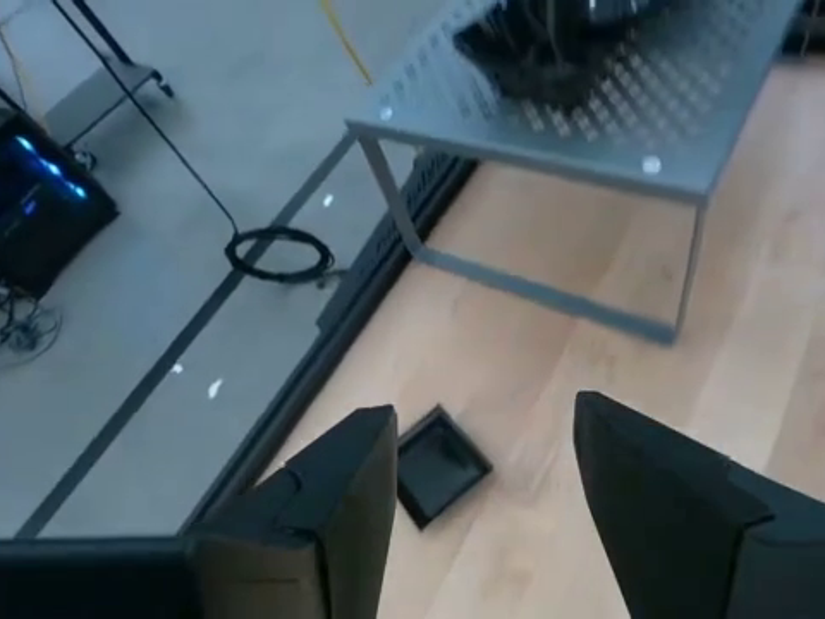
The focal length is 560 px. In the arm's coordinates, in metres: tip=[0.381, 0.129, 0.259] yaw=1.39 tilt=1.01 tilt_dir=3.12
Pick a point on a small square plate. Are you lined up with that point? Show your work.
Small square plate: at (446, 465)
Going straight down, the gripper lands at: (563, 615)
Offset right in the picture ≈ -0.065 m
Offset up in the picture ≈ 0.093 m
Picture right, in the arm's axes = (cos(yaw), sin(yaw)) = (cos(1.39), sin(1.39)) = (0.180, 0.984)
Picture up, in the arm's axes = (-sin(yaw), cos(yaw)) = (-0.984, 0.180)
Move = offset right * picture right + offset up * picture up = -0.065 * (0.180, 0.984) + 0.093 * (-0.984, 0.180) = (-0.103, -0.047) m
Target = tip + move = (0.381, 0.129) + (-0.103, -0.047) = (0.278, 0.082) m
Distance to move = sqrt((-0.103)^2 + (-0.047)^2) = 0.113 m
Lined up (within 0.02 m)? 0.113 >= 0.02, so no
